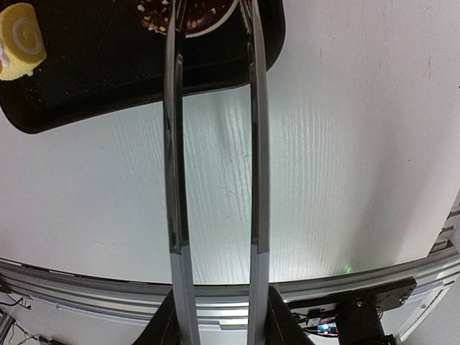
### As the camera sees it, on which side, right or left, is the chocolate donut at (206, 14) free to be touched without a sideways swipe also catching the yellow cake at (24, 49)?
right

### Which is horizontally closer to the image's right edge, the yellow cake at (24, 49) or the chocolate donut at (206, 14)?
the chocolate donut

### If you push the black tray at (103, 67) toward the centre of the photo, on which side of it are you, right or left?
left

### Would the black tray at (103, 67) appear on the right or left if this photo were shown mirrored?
right

